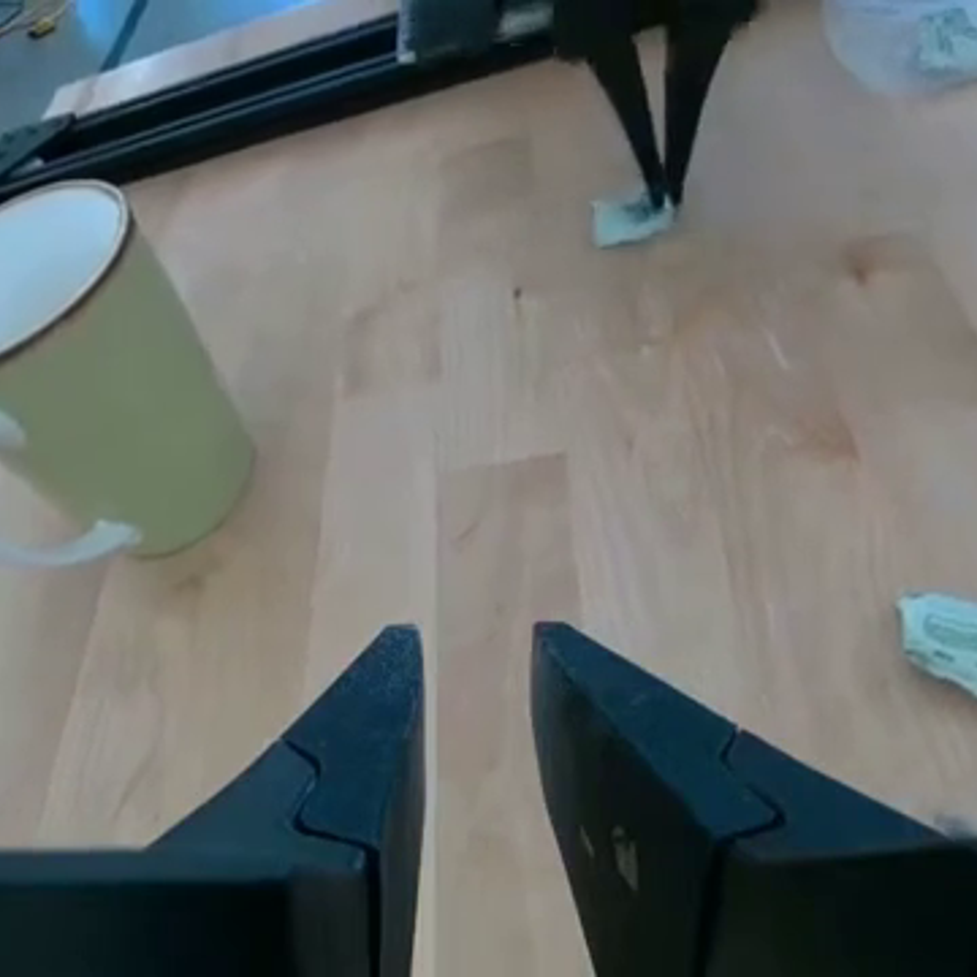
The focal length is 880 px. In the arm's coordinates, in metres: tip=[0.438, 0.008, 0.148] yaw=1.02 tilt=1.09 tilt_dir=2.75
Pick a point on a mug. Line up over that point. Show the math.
Mug: at (39, 337)
Where the gripper would land: (611, 954)
Offset right in the image ≈ -0.130 m
Offset up in the image ≈ 0.150 m
Image right, in the arm's axes = (cos(yaw), sin(yaw)) = (cos(1.02), sin(1.02)) = (0.523, 0.852)
Image up, in the arm's axes = (-sin(yaw), cos(yaw)) = (-0.852, 0.523)
Move = offset right * image right + offset up * image up = -0.130 * (0.523, 0.852) + 0.150 * (-0.852, 0.523) = (-0.196, -0.032) m
New position = tip + move = (0.438, 0.008) + (-0.196, -0.032) = (0.242, -0.024) m
Distance to move = sqrt((-0.196)^2 + (-0.032)^2) = 0.199 m
Already lined up (within 0.02 m)? 0.199 >= 0.02, so no
